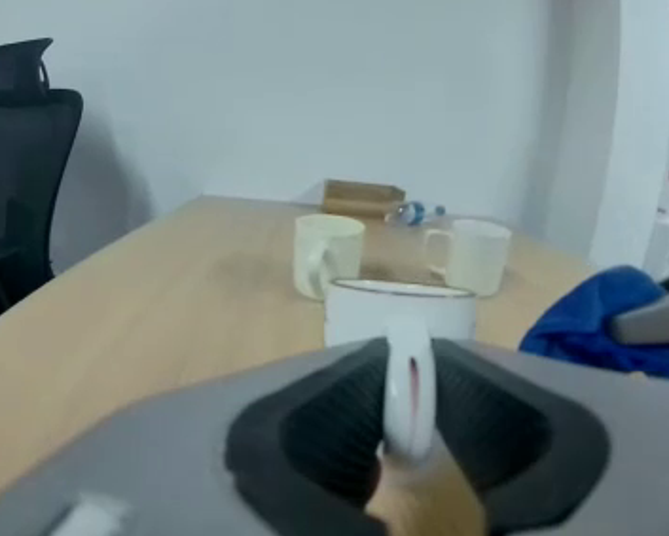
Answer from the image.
Give me the range from the camera to the point at 389,184. [cm] Approximately 84 centimetres
The point at 220,269 or the cloth at 613,324: which one is farther away from the camera? The point at 220,269
The point at 506,10 or the point at 588,328, farther from camera? The point at 506,10
Say which is more distant from the camera: the point at 156,349 or the point at 558,21. The point at 558,21
Give an estimate of the distance between the cloth at 613,324 and the point at 156,349. [cm] Approximately 36 centimetres
Please compute the straight-line distance between the point at 389,184 and the point at 588,328. [cm] Approximately 75 centimetres
